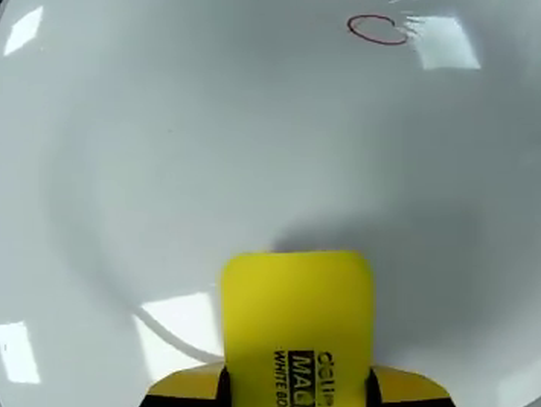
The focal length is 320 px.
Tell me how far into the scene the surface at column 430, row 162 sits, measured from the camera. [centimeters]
It's about 15.4 centimeters away.
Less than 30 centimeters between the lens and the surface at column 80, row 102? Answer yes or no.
yes
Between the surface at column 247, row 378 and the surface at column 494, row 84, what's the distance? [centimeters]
Close to 21.2 centimeters.
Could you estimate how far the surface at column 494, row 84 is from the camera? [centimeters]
15.9 centimeters, roughly.
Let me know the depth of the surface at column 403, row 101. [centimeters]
It's about 16.1 centimeters away.
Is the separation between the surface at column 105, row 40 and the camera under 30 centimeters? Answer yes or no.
yes
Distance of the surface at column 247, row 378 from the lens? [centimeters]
Around 8.7 centimeters.
